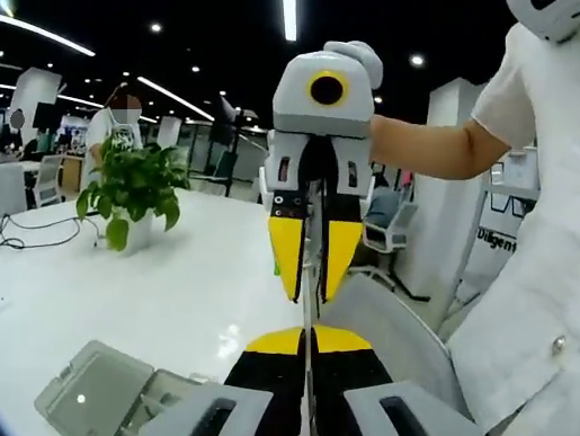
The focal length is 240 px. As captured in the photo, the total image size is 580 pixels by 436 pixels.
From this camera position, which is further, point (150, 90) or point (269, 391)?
point (150, 90)

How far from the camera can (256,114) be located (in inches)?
203.77

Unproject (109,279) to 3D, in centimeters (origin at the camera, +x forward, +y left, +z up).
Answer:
(40.3, 40.5, -13.4)

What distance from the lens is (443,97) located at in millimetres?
2438

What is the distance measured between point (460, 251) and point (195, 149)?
5.361 m

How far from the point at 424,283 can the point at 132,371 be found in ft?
8.166

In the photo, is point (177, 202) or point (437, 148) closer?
point (437, 148)

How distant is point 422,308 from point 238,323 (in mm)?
2189

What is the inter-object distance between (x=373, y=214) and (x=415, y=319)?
2376 millimetres

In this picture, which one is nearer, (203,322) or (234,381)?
(234,381)

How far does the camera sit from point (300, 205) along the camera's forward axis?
0.147m

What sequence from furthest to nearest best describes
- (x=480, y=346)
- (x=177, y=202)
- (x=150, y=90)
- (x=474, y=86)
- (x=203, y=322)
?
(x=150, y=90), (x=474, y=86), (x=177, y=202), (x=203, y=322), (x=480, y=346)

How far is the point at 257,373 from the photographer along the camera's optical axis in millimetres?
67

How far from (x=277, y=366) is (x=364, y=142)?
0.167 metres

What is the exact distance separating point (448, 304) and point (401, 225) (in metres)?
1.138

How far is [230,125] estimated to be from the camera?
1.973m

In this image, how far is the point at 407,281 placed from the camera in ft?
7.737

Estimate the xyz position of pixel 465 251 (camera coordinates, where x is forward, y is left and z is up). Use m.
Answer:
(1.145, -1.063, -0.203)

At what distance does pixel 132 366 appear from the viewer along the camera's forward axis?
8.11 inches

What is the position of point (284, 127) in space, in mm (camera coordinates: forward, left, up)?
(177, 5, 71)

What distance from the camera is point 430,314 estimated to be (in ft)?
6.023

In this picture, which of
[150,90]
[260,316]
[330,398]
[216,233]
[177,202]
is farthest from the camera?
[150,90]

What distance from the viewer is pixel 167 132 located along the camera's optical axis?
213.26 inches
